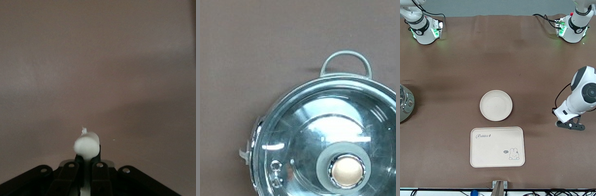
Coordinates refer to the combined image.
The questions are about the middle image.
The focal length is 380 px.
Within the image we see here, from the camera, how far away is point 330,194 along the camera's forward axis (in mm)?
580

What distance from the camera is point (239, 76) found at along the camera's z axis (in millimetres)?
637

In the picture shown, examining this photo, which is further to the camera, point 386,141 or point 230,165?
point 230,165

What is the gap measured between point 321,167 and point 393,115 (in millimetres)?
141

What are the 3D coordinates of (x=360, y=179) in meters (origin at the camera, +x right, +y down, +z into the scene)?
(0.077, 0.101, 0.458)

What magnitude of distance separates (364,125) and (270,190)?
0.627 feet

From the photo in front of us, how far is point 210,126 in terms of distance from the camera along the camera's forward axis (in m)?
0.633

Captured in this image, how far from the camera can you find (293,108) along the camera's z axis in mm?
555

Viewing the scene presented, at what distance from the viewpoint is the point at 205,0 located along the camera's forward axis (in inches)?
25.11

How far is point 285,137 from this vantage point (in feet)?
1.952

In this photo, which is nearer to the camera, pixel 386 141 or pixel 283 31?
pixel 386 141

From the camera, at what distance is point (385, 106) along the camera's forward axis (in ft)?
1.771

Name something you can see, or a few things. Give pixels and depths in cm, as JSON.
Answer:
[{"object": "pot", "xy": [343, 174], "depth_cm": 45.6}]

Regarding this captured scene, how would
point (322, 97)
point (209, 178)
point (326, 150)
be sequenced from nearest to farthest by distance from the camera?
point (326, 150)
point (322, 97)
point (209, 178)

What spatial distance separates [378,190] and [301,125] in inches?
6.24

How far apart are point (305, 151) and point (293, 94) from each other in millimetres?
125

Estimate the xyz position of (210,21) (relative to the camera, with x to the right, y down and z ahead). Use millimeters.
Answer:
(-146, -127, 637)

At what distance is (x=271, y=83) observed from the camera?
639 mm
